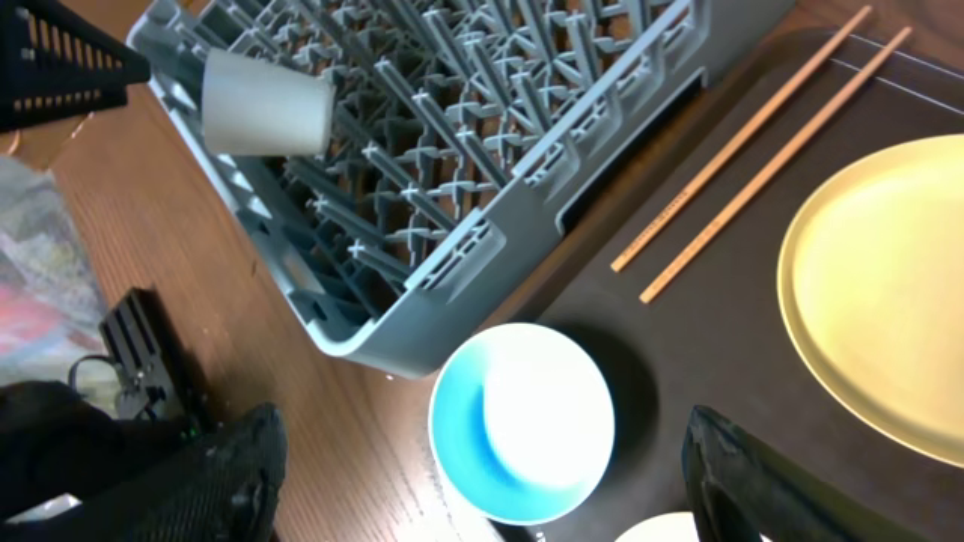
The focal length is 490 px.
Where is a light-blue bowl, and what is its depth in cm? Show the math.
Position in the image: (517, 502)
Opposite edges: (453, 353), (591, 492)
Size in the image = √((591 - 453)² + (492 - 353)²) = 196 px
Real size ≈ 11.9 cm
Depth = focal length · real size / size in the image = 490 · 11.9 / 196 = 29.8 cm
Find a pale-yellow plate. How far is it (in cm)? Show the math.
Position in the image: (871, 253)
Opposite edges: (870, 157), (870, 423)
Size in the image = 423 - 157 = 266 px
Real size ≈ 15.7 cm
Depth = focal length · real size / size in the image = 490 · 15.7 / 266 = 28.9 cm
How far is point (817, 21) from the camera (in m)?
0.350
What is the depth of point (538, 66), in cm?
41.1
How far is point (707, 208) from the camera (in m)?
0.338
